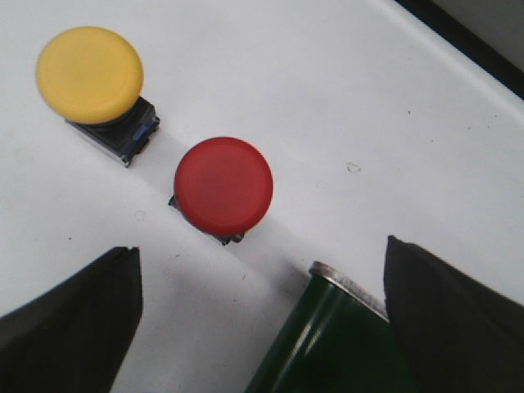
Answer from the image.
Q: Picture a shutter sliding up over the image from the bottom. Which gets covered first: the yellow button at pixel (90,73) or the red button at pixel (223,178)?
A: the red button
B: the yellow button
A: A
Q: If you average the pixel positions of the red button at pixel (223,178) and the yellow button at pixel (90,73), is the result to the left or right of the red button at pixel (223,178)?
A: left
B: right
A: A
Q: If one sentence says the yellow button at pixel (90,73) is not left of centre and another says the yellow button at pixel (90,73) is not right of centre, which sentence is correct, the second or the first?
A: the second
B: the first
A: A
